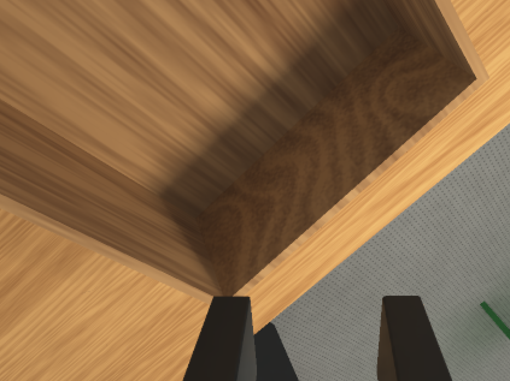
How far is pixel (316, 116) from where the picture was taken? 352 millimeters
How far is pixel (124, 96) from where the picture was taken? 314 millimeters
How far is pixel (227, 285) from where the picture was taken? 327 millimeters
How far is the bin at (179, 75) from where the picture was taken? 316 millimeters
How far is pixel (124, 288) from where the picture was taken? 410 millimeters
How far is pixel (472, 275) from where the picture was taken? 2242 millimeters
